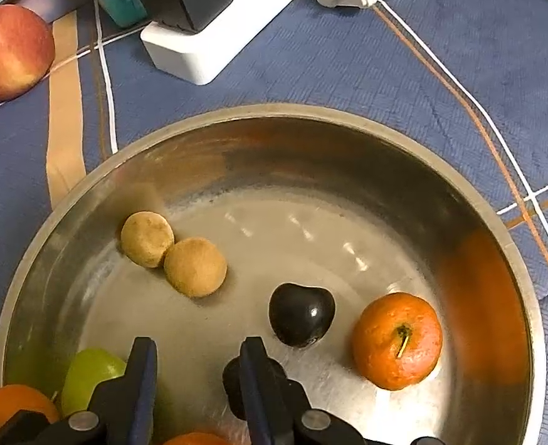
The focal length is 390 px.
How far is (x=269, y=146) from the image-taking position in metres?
0.173

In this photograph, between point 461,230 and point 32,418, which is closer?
point 32,418

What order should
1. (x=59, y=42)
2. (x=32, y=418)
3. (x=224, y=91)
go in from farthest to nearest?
(x=59, y=42)
(x=224, y=91)
(x=32, y=418)

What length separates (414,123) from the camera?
0.192 metres

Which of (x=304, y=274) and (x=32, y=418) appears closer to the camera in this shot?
(x=32, y=418)

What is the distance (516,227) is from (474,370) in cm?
7.4

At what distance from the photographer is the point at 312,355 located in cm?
15.5

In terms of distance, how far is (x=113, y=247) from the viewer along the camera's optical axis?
17.4cm

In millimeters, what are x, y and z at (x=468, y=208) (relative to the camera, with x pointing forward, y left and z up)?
(141, -79, 7)

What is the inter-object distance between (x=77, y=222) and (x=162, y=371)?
0.262 feet

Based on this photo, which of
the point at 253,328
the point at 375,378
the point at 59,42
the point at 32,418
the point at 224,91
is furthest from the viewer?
the point at 59,42

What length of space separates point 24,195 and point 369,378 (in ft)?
0.694

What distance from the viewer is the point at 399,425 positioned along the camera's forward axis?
0.456ft

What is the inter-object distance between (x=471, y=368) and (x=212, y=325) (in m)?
0.116

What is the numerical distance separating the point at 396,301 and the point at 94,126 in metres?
0.191

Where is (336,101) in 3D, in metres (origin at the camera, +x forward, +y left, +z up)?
(0.203, -0.036, 0.066)

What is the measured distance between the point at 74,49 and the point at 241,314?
242 millimetres

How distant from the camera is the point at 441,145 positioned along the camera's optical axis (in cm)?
18.5

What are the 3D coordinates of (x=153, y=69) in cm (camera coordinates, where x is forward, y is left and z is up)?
(23.1, 7.5, 10.3)

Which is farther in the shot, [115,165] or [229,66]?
[229,66]

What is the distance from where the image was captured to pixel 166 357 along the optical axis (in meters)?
0.159

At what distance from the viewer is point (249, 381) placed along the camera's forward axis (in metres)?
0.095

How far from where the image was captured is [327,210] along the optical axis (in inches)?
6.93
